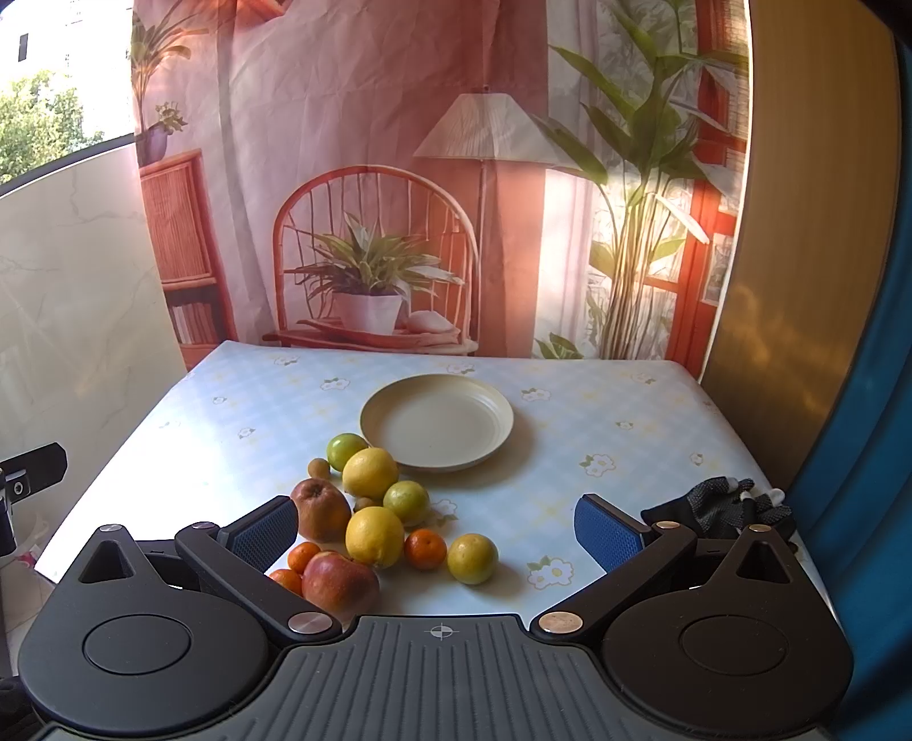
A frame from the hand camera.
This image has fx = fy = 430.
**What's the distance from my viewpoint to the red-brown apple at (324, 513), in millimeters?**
384 millimeters or so.

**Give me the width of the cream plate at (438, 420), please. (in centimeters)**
Just about 19.2 centimeters.

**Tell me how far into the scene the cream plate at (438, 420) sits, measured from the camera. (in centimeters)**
It's 56.5 centimeters away.

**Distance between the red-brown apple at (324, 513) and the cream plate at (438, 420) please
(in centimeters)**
They're about 22.5 centimeters apart.

